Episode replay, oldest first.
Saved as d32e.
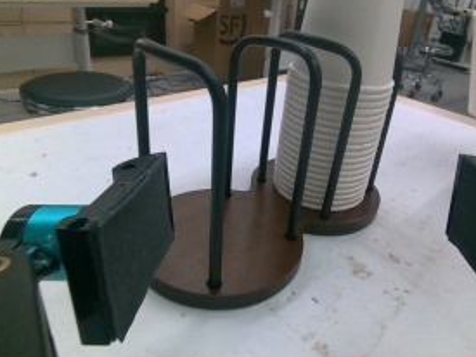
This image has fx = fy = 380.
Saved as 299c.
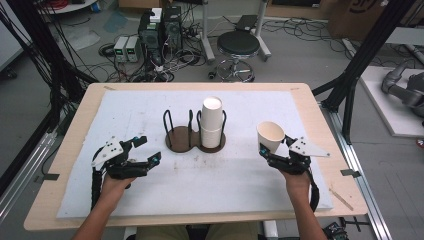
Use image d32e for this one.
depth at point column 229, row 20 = 8.6 ft
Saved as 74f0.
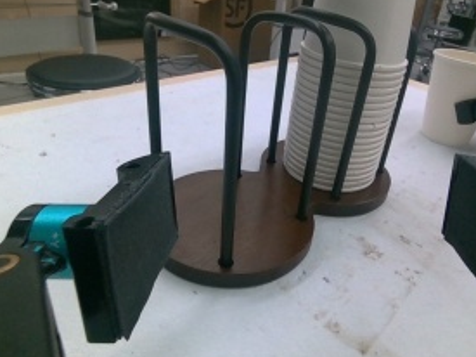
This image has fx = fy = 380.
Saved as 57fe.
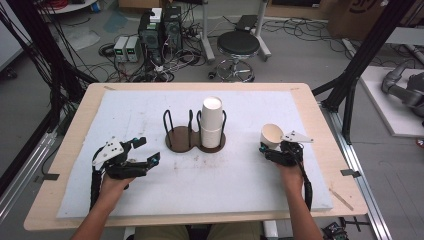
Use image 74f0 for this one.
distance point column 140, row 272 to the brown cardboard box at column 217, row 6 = 9.2 ft
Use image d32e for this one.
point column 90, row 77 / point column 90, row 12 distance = 4.6 ft
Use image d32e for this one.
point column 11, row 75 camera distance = 7.1 ft
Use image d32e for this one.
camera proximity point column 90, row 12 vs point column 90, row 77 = point column 90, row 77
